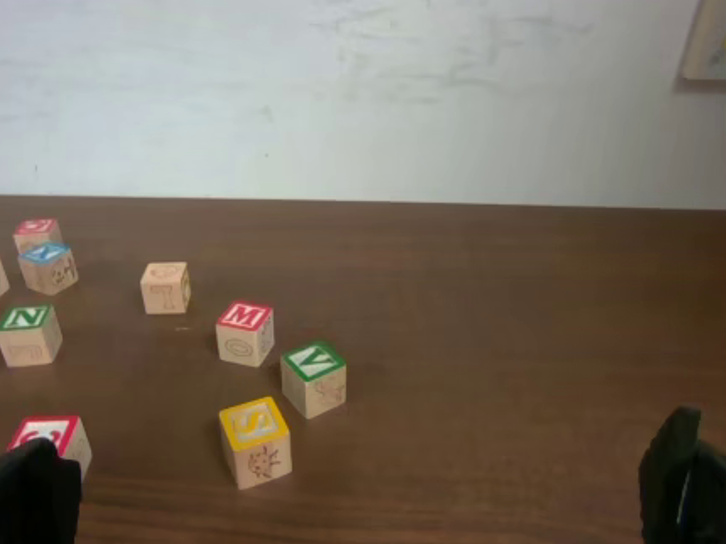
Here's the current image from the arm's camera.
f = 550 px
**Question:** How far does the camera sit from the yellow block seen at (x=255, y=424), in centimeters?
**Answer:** From the lens, the yellow block seen at (x=255, y=424) is about 28.8 centimeters away.

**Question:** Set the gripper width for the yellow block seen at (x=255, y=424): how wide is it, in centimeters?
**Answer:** Edge to edge, the yellow block seen at (x=255, y=424) spans 3.0 centimeters.

